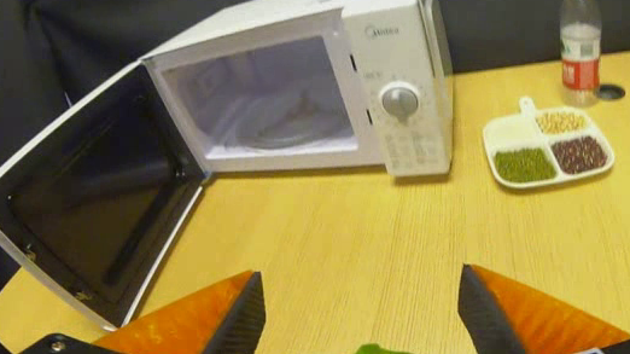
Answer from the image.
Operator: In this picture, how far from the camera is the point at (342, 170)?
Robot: ~54cm
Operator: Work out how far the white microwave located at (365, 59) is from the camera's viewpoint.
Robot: ~38cm
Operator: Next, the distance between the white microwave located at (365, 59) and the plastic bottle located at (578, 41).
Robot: ~32cm
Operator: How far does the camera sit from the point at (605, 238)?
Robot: ~30cm
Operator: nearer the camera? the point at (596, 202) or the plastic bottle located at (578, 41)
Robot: The point at (596, 202)
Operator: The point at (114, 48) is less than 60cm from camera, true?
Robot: Nope
